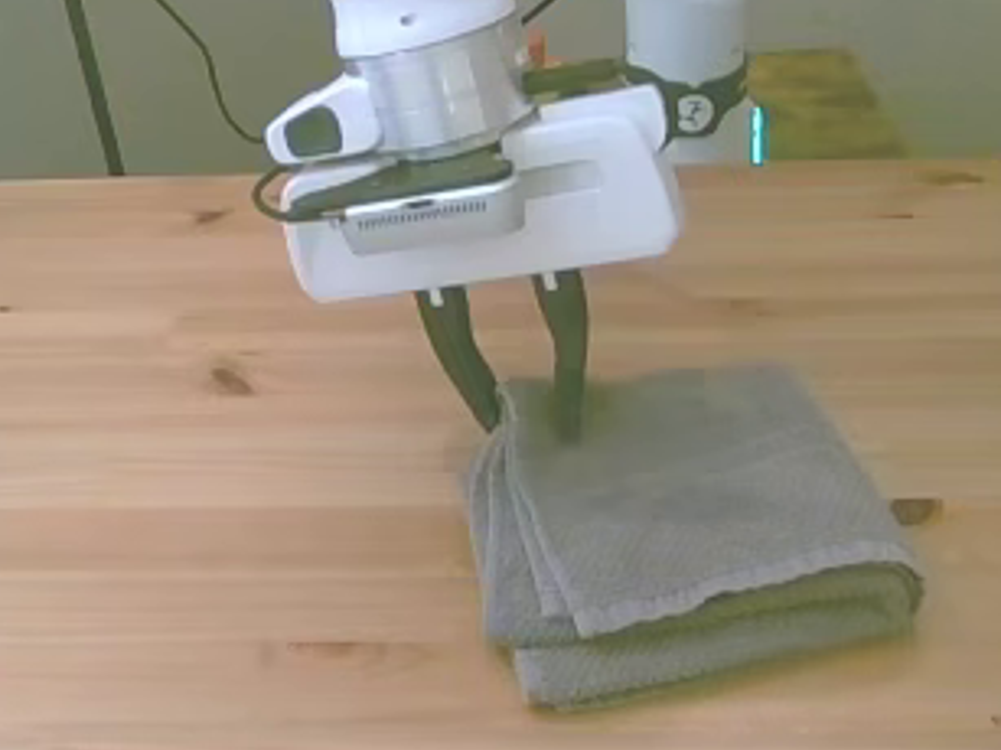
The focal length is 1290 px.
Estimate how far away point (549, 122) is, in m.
0.598
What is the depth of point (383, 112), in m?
0.590
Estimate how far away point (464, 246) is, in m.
0.635
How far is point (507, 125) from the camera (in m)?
0.606
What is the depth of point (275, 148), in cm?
62.3
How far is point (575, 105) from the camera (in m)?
0.603
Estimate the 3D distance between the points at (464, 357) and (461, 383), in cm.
1.6
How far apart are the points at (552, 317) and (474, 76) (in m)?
0.136
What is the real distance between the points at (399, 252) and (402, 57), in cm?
11.2
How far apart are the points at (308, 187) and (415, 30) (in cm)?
11.0
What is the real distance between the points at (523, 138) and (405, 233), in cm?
8.1
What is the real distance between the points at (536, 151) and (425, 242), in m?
0.077
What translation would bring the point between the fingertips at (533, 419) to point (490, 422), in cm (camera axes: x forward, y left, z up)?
-0.3, 2.3, -0.1
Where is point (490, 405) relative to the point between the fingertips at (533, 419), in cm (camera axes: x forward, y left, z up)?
0.1, 2.3, 0.7
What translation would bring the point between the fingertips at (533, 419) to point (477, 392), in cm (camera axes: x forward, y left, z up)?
-1.2, 3.0, 1.5
